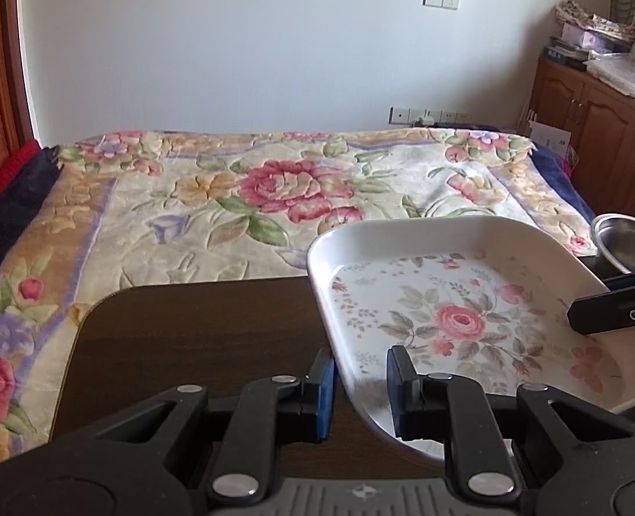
Pixel x=586, y=120 is at a depth of 1.6 meters.
Pixel x=217, y=45 and pixel x=586, y=120 sit about 1.6 meters from each other.
Pixel x=508, y=289 and pixel x=330, y=97 are 1.8 meters apart.
Going straight from pixel x=211, y=75 to pixel x=462, y=90 covers 1.2 meters.
The camera is separated from pixel x=273, y=127 by 1.9 meters.
The z-distance from the camera to pixel x=217, y=45 is 1.7 meters.
